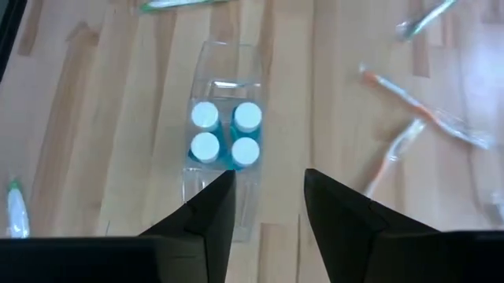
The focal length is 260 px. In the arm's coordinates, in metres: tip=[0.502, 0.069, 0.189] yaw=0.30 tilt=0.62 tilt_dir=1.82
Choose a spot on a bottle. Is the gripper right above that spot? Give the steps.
Bottle: at (247, 113)
Going straight down, the gripper lands at: (253, 199)
Gap right in the image ~ -0.009 m
Gap up in the image ~ 0.068 m
Image right, in the arm's axes = (cos(yaw), sin(yaw)) = (cos(0.30), sin(0.30)) = (0.955, 0.296)
Image up, in the arm's axes = (-sin(yaw), cos(yaw)) = (-0.296, 0.955)
Move = gap right * image right + gap up * image up = -0.009 * (0.955, 0.296) + 0.068 * (-0.296, 0.955) = (-0.029, 0.062) m
New position = tip + move = (0.502, 0.069) + (-0.029, 0.062) = (0.473, 0.131) m
Distance to move = sqrt((-0.029)**2 + 0.062**2) = 0.068 m
Lined up (within 0.02 m)? 0.068 >= 0.02, so no
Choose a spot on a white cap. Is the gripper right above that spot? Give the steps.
White cap: at (205, 146)
Going straight down, the gripper lands at: (253, 199)
Gap right in the image ~ -0.044 m
Gap up in the image ~ 0.039 m
Image right, in the arm's axes = (cos(yaw), sin(yaw)) = (cos(0.30), sin(0.30)) = (0.955, 0.296)
Image up, in the arm's axes = (-sin(yaw), cos(yaw)) = (-0.296, 0.955)
Move = gap right * image right + gap up * image up = -0.044 * (0.955, 0.296) + 0.039 * (-0.296, 0.955) = (-0.054, 0.024) m
New position = tip + move = (0.502, 0.069) + (-0.054, 0.024) = (0.448, 0.093) m
Distance to move = sqrt((-0.054)**2 + 0.024**2) = 0.059 m
Lined up (within 0.02 m)? 0.059 >= 0.02, so no
